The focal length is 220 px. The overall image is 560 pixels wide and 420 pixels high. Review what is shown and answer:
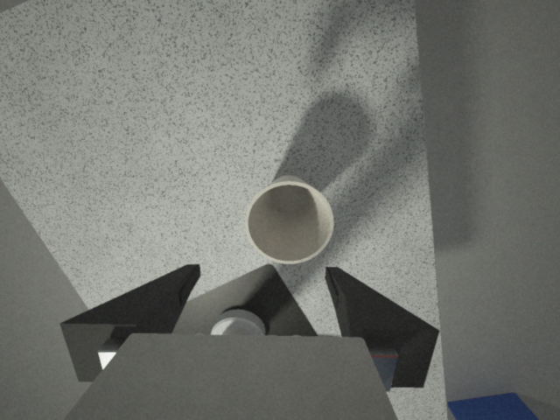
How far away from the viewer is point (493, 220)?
4.034 feet

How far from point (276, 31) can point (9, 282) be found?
227.9 centimetres

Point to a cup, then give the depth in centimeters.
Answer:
[289, 221], 28.9 centimeters

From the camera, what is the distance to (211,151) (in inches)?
11.41

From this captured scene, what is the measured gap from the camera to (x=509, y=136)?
1.090 metres

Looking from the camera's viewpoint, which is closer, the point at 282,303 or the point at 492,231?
the point at 282,303

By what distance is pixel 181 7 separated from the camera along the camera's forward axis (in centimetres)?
24.2

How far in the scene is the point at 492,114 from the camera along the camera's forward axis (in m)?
1.062

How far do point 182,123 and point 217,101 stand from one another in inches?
2.10

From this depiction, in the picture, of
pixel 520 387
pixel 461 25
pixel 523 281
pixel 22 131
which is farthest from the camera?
pixel 520 387

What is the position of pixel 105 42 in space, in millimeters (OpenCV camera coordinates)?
(-202, -194, 255)

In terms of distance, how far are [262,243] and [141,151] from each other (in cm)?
21.3

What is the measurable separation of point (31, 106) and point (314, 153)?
366 millimetres

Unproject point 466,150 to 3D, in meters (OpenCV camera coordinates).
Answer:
(0.951, -0.301, 1.118)

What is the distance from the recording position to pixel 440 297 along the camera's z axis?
1.397 m

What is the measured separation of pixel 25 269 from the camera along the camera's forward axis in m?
1.430

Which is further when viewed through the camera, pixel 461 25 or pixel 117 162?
pixel 461 25

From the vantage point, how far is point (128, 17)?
0.809 ft
